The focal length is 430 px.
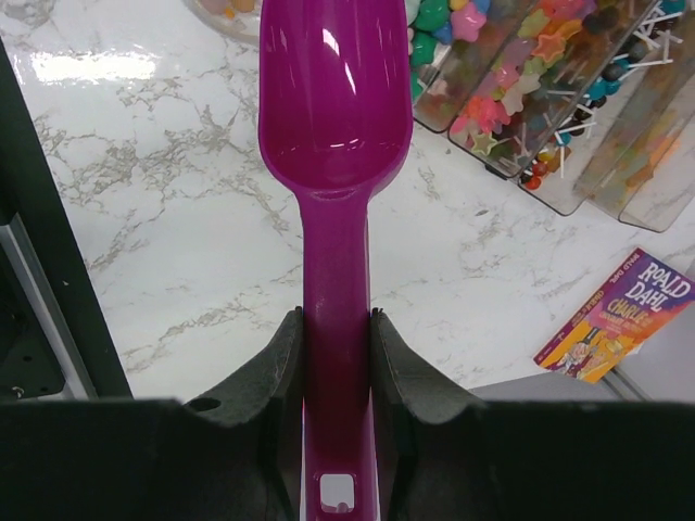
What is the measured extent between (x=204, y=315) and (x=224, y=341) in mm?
39

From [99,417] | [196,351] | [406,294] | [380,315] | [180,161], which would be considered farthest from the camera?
[406,294]

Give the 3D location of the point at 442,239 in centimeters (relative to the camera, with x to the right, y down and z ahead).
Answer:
(9.7, -2.2, 42.5)

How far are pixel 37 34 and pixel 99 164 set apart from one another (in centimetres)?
8.4

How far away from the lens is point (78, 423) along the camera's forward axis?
3.2 cm

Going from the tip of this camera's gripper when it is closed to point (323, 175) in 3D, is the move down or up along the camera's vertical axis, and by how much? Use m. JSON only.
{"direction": "up", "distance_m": 0.052}

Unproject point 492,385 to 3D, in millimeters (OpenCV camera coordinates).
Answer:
(207, 175, 596)

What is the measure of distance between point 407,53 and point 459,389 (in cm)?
13.1

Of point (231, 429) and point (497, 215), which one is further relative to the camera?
point (497, 215)

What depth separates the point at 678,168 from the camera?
1.501 feet

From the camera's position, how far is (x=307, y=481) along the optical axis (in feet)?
0.412

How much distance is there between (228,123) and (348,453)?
25.8 cm

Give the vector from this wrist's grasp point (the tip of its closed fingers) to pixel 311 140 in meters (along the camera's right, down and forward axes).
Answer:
(-0.011, -0.067, 0.013)

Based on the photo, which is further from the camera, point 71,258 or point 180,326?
point 180,326

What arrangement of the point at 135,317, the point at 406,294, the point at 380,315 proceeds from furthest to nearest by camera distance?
the point at 406,294 → the point at 135,317 → the point at 380,315

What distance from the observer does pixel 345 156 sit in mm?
159

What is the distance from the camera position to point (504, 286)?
48.8 cm

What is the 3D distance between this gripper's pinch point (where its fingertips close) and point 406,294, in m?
0.314

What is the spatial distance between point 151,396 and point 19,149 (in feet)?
0.875

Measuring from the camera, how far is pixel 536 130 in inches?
13.40

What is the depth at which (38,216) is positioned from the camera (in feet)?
1.052

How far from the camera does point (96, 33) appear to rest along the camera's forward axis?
0.261m

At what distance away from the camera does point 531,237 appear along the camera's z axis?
0.456 meters

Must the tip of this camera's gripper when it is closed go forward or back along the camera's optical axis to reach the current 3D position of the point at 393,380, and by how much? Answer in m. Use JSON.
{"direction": "back", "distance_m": 0.064}

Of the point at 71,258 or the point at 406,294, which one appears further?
the point at 406,294

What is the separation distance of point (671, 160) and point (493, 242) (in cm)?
21.1

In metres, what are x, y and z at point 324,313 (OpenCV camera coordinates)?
(-0.007, 0.017, 0.136)
